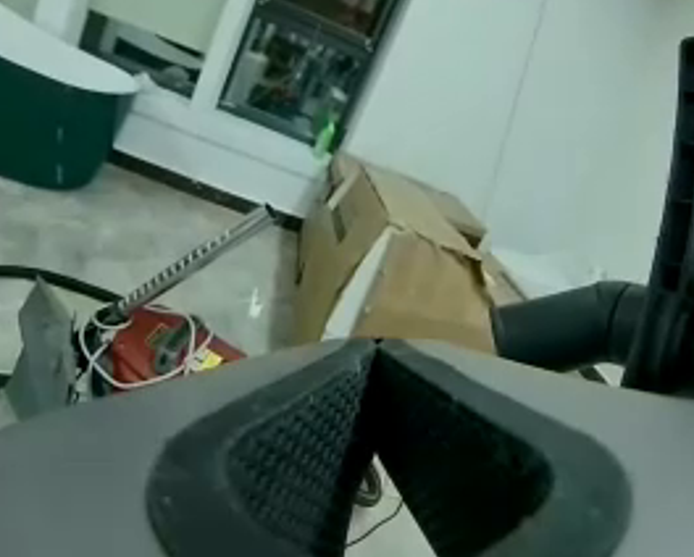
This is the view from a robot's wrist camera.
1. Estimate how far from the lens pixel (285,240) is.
2.137m
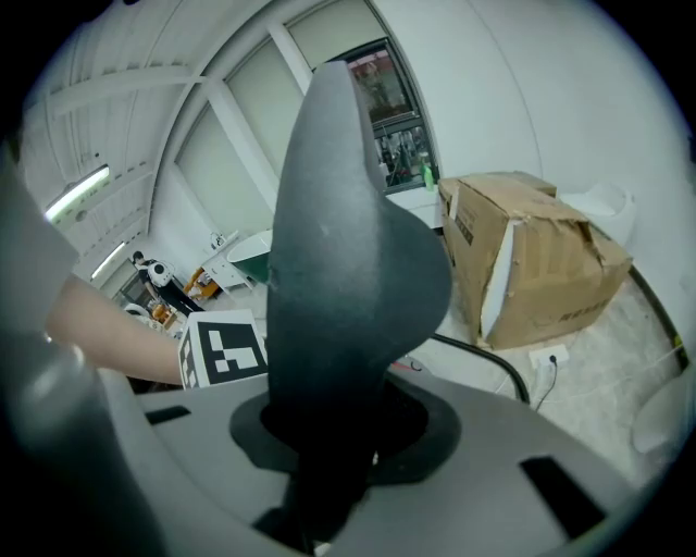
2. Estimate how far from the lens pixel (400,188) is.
1.552m
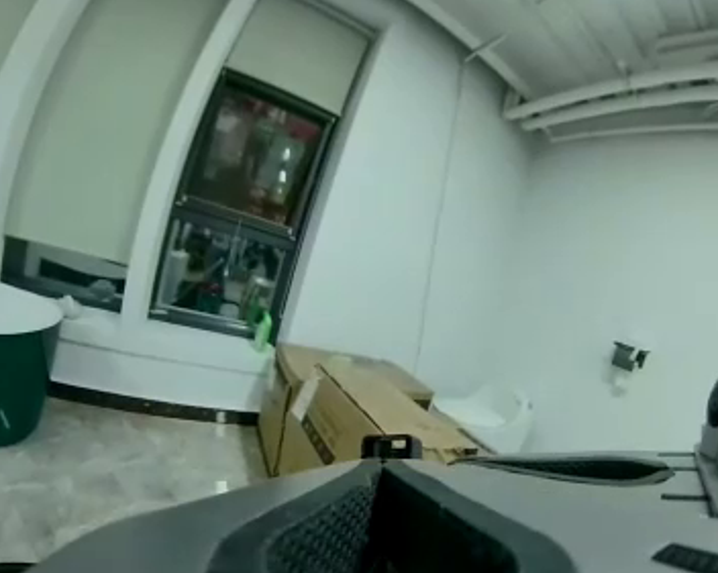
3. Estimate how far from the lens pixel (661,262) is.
1.326m
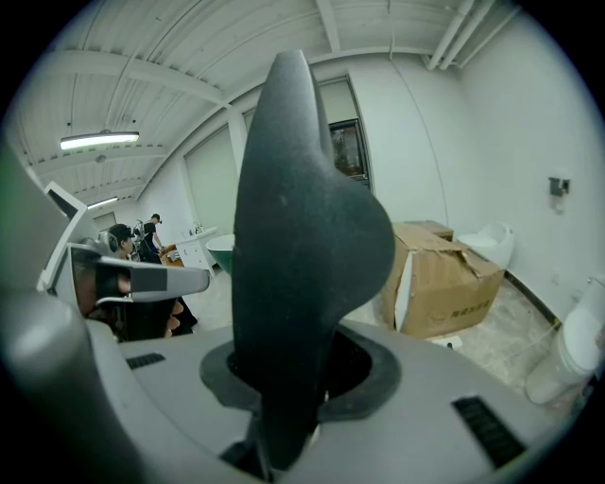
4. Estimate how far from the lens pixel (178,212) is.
2.634m
